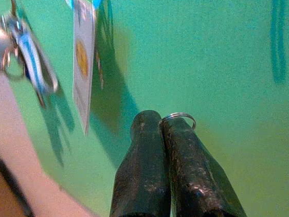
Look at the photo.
The camera is separated from the spot at (x=109, y=50) by 14.3 centimeters.
The camera is separated from the spot at (x=154, y=83) by 13.3 centimeters.
The camera is separated from the spot at (x=264, y=101) by 9.8 centimeters.
The camera is separated from the spot at (x=233, y=67) by 10.0 centimeters.
The camera is separated from the spot at (x=264, y=101) by 9.8 centimeters.
The camera is separated from the spot at (x=148, y=64) by 12.9 centimeters.
